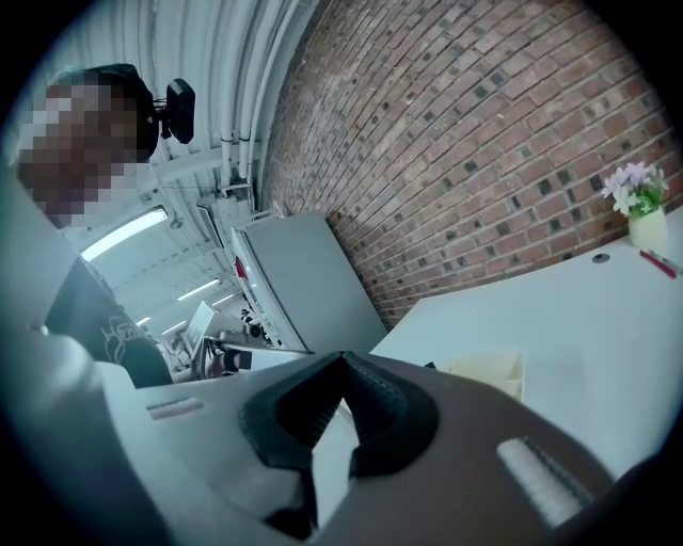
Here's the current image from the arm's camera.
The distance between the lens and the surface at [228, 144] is 1016 mm.
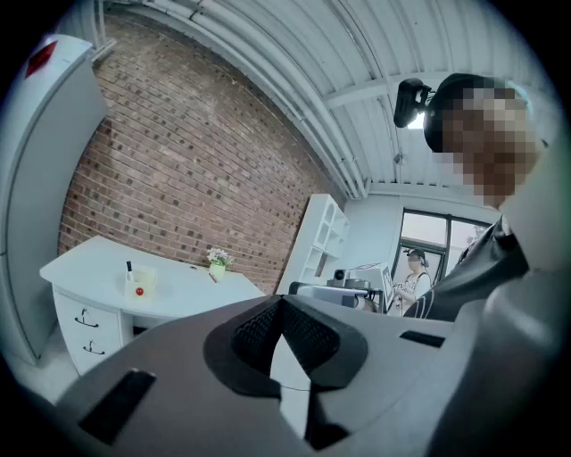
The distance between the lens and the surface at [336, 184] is 2335 mm.
